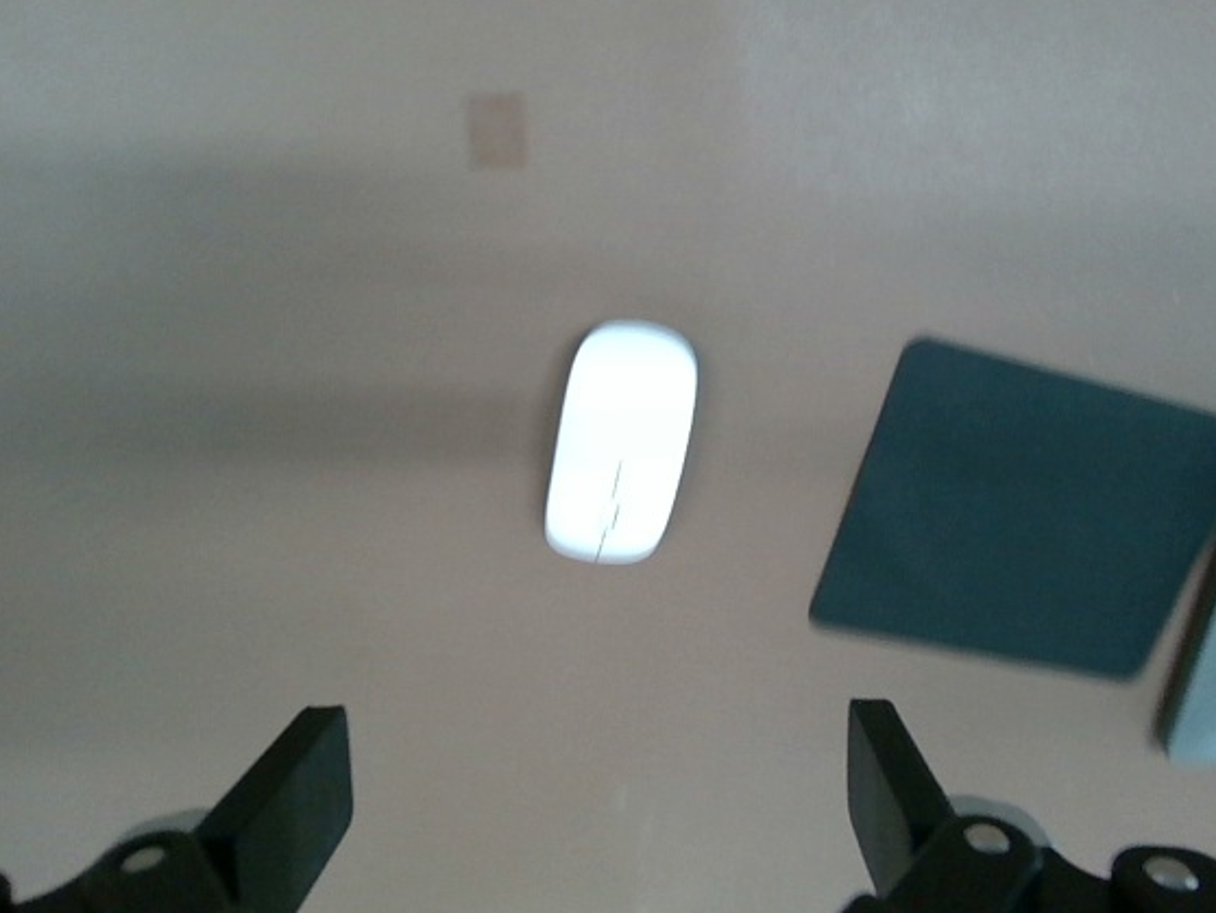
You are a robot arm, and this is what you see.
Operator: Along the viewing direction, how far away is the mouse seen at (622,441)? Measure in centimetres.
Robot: ~38.6 cm.
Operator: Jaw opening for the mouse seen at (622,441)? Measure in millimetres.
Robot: ~60 mm.
